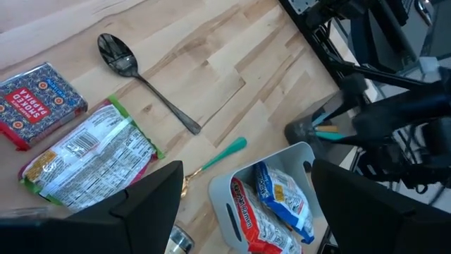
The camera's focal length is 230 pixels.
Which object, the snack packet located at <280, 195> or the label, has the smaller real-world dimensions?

label

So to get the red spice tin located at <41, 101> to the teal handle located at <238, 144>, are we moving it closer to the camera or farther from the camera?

farther

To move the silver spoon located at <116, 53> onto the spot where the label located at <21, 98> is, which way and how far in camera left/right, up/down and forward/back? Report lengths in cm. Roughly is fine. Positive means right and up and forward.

[-6, -7, -8]

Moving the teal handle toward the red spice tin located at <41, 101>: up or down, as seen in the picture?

up

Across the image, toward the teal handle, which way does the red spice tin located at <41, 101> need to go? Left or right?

right

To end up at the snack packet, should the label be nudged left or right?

right

